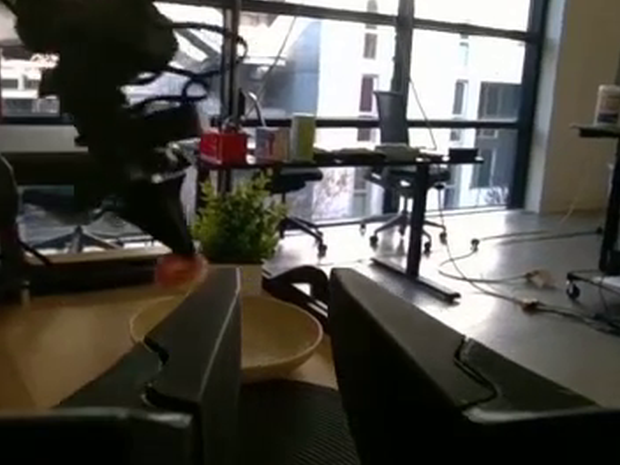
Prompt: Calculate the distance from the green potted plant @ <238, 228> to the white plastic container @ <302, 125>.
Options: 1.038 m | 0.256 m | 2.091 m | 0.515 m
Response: 2.091 m

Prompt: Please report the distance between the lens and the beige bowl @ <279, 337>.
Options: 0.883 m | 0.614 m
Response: 0.614 m

